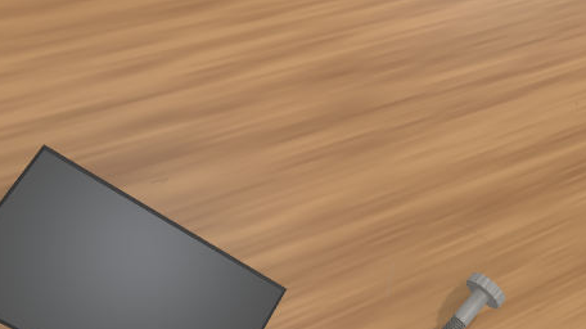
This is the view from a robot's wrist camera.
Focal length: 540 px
Question: Does the bolt at <463, 315> appear deeper in the image than the block at <111, 282>? Answer yes or no.
Answer: yes

Question: Camera-to-point <512, 194> range in centimeters? Tell me briefly.
Answer: Roughly 20.7 centimetres from the viewpoint.

Question: Which sits closer to the camera, point <351, 34> or point <58, 124>, in this frame? Tell me briefly.
Answer: Point <58, 124> is the nearer one.

